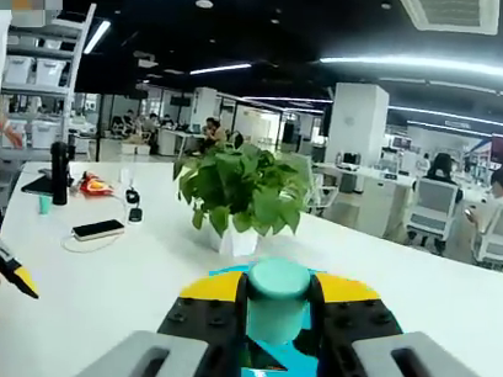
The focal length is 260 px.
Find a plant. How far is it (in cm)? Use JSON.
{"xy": [240, 196], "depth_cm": 60.9}
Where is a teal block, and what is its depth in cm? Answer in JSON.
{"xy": [279, 303], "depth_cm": 10.3}
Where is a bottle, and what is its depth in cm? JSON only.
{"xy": [60, 190], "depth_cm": 70.4}
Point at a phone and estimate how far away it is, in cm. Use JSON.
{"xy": [99, 227], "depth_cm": 62.2}
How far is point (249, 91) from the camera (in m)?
5.811
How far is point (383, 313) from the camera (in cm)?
6.8
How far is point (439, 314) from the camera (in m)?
0.430
